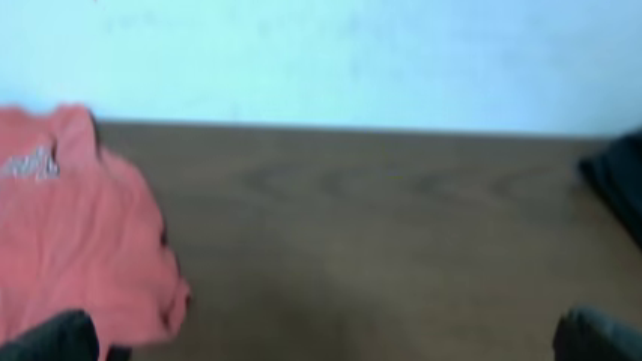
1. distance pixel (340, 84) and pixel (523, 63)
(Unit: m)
0.225 m
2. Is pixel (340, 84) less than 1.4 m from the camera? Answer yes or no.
Yes
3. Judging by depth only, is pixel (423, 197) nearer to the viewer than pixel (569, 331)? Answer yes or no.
No
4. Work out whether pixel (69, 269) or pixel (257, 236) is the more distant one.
Pixel (257, 236)
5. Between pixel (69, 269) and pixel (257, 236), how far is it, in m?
0.174 m
